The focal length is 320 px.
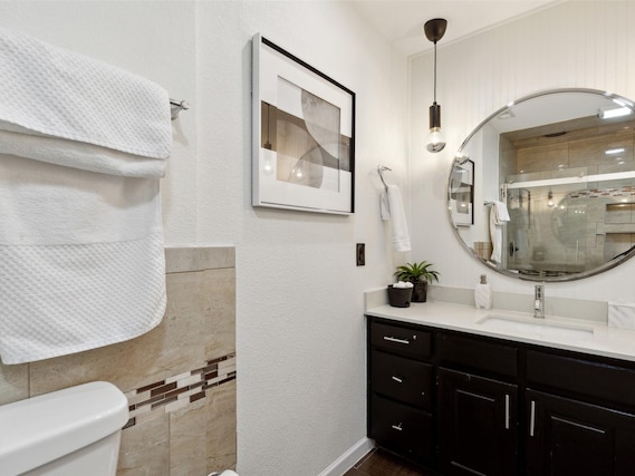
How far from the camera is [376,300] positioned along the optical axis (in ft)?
6.32

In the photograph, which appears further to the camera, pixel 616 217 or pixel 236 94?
pixel 616 217

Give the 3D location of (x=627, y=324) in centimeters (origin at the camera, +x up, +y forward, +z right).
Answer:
(-41, 150, 146)

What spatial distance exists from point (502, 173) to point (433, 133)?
47cm

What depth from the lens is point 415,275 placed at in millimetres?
2081

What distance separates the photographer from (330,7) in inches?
63.9

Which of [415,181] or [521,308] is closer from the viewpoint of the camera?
[521,308]

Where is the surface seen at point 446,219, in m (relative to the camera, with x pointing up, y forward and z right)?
(0.12, 2.09, 0.85)

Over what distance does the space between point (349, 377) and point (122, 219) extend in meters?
1.38

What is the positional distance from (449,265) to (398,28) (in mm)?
1492

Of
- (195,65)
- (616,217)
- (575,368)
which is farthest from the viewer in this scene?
(616,217)

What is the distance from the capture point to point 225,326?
1138 millimetres

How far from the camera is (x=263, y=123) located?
49.1 inches

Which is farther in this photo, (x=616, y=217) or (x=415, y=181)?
(x=415, y=181)

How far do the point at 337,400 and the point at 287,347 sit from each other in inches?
20.1

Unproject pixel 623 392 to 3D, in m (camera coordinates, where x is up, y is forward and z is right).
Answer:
(-0.56, 1.16, 1.11)

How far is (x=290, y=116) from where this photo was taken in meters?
1.37

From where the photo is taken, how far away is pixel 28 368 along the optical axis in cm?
74

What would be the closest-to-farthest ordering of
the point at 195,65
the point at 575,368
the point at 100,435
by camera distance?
the point at 100,435 → the point at 195,65 → the point at 575,368

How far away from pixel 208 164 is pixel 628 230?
194 cm

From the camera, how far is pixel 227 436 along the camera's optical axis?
1.14 metres

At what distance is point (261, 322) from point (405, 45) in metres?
1.96

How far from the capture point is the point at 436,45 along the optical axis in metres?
2.11
